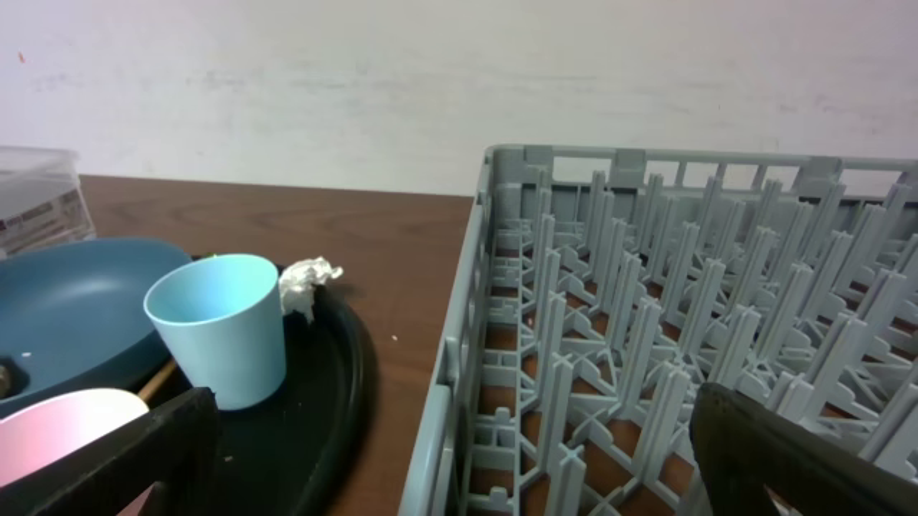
Q1. How far are the gripper fingertips from the large dark blue bowl at pixel [81, 343]?
A1. Roughly 40.0 centimeters

